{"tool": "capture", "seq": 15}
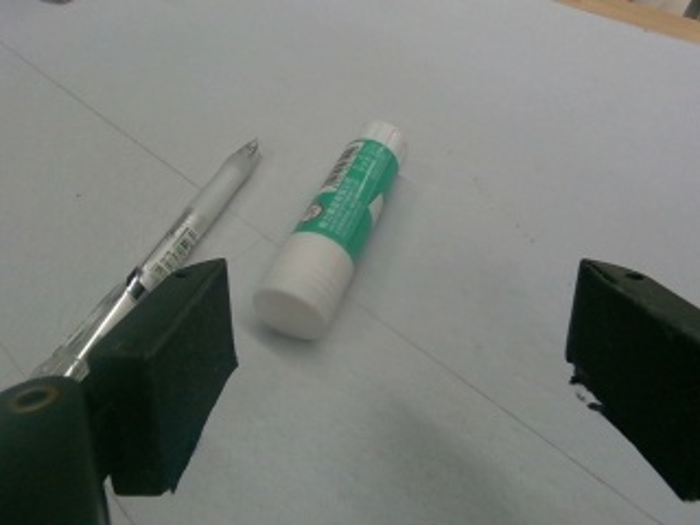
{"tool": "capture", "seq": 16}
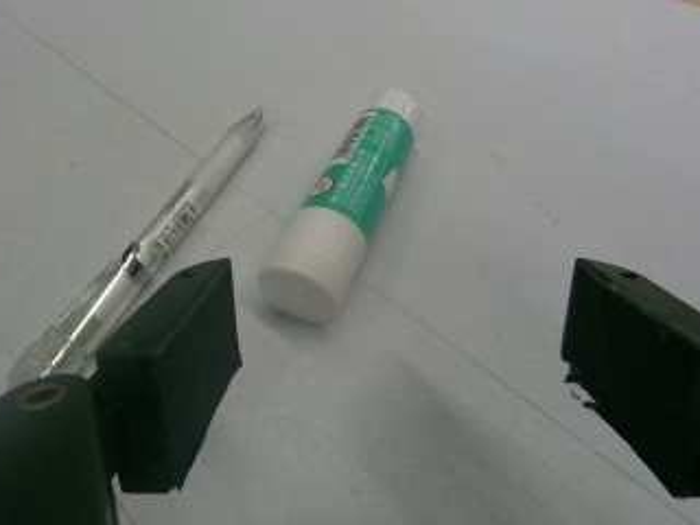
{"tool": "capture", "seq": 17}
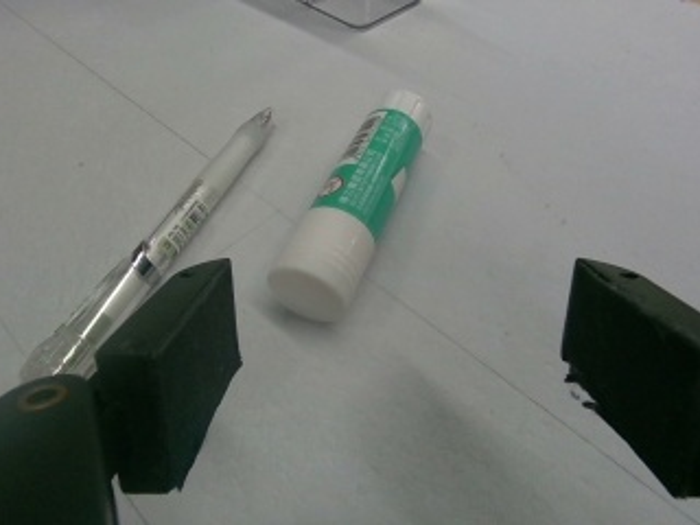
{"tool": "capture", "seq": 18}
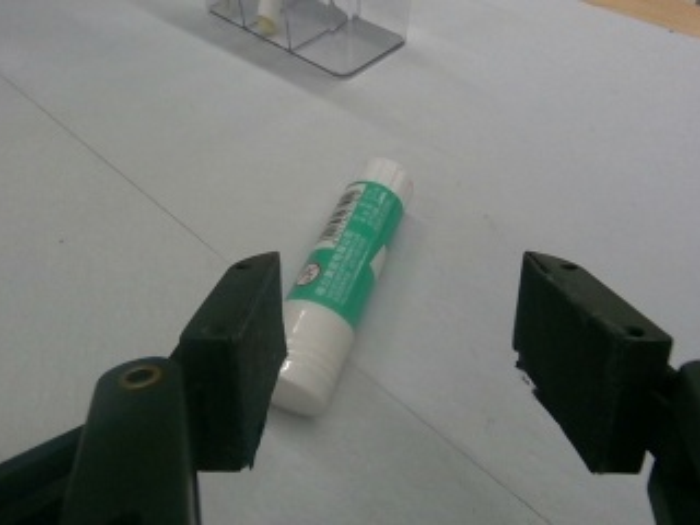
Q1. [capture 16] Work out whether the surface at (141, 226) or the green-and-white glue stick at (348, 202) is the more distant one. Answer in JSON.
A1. {"estimate": "surface at (141, 226)"}

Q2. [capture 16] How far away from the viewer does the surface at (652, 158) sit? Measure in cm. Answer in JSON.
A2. {"estimate_cm": 20.4}

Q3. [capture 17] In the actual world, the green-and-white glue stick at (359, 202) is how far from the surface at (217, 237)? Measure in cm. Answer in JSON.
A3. {"estimate_cm": 5.7}

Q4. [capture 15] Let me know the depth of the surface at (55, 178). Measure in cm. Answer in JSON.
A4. {"estimate_cm": 21.4}

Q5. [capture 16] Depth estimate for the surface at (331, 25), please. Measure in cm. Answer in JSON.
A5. {"estimate_cm": 26.6}

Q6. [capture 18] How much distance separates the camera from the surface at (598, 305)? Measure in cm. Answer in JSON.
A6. {"estimate_cm": 7.5}

